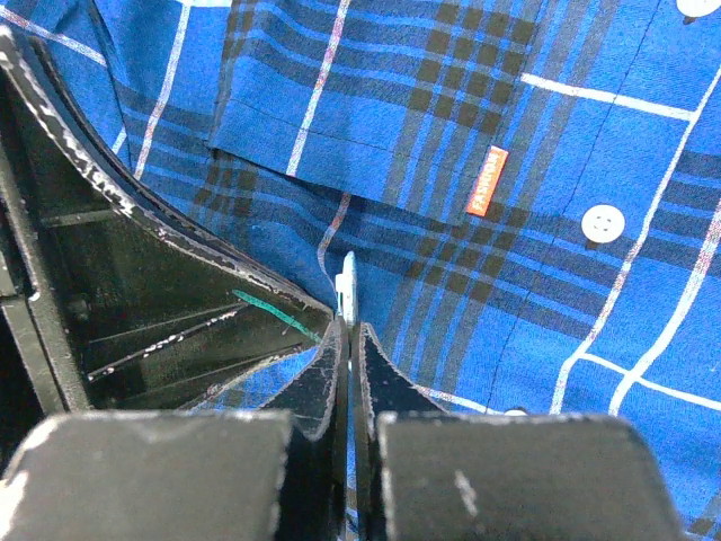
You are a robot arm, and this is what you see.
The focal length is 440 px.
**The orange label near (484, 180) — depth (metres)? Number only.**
0.159

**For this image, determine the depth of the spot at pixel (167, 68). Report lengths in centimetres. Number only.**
18.4

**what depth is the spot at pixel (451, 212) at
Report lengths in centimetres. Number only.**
16.3

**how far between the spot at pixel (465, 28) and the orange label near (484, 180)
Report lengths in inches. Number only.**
2.1

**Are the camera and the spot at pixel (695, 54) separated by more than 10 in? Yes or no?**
no

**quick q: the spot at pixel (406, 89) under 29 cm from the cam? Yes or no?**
yes

